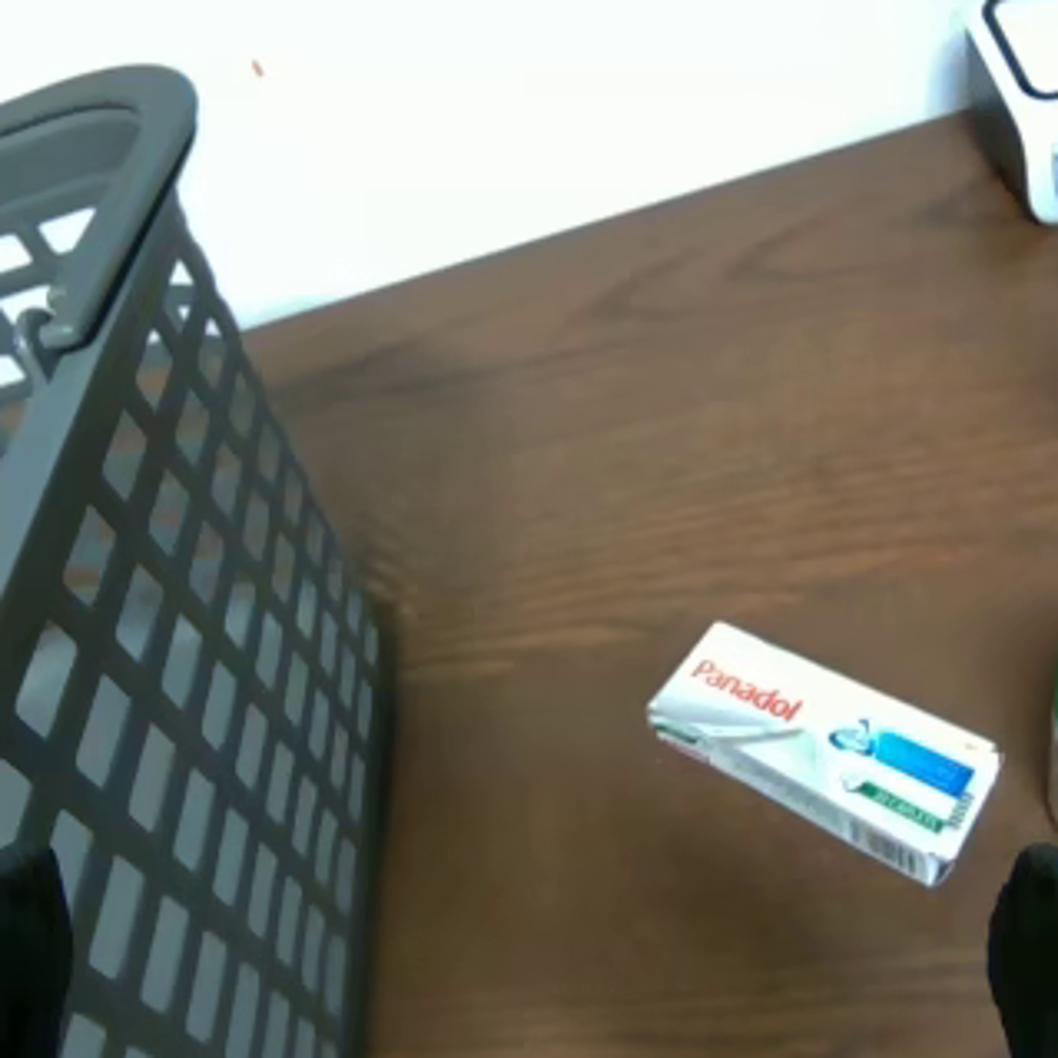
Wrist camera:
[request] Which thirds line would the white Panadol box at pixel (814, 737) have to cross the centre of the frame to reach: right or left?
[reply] left
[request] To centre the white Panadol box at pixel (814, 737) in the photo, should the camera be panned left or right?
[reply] right
